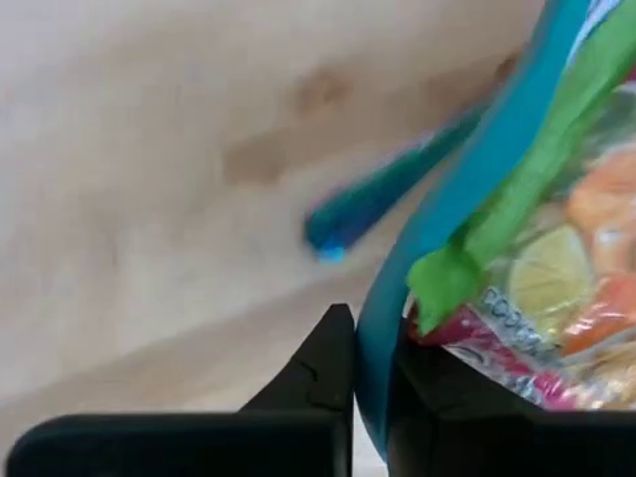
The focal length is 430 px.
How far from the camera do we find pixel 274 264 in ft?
0.432

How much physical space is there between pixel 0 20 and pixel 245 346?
106mm

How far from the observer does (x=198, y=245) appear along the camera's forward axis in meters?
0.123

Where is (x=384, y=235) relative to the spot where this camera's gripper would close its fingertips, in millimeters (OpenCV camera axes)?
(12, -21, 28)

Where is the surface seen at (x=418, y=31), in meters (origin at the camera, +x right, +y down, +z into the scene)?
(0.027, -0.056, 0.116)

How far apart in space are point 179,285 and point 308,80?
0.069 meters

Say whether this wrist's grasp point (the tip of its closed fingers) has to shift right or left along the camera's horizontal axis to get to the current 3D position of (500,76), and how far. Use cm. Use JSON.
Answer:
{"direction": "right", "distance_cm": 4.5}

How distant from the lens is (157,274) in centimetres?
12.3

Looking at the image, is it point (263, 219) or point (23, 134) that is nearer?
point (23, 134)

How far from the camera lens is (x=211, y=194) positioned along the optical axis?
0.118m

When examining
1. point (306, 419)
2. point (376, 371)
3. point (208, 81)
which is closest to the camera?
point (306, 419)

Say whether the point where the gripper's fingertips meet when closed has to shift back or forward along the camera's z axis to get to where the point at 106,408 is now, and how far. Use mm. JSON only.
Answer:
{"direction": "forward", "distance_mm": 26}

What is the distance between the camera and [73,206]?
0.361 ft

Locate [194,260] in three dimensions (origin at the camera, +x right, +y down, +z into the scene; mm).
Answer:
(-36, 6, 124)

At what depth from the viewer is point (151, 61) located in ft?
0.335

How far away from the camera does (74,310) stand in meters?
0.121

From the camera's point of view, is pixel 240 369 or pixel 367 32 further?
pixel 240 369

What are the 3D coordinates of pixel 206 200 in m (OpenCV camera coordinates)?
(-0.031, -0.010, 0.119)

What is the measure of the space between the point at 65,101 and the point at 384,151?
0.084 metres

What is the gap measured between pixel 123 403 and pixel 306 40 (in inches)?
4.82

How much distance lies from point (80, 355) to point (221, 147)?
0.247 ft

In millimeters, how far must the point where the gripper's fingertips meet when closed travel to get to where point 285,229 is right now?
35

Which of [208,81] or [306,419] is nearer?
[306,419]

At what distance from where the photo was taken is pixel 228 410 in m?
0.152

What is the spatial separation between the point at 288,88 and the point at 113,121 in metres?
0.045

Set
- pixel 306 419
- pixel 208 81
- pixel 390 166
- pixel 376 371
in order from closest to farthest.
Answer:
1. pixel 306 419
2. pixel 376 371
3. pixel 208 81
4. pixel 390 166

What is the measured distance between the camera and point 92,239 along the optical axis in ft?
0.375
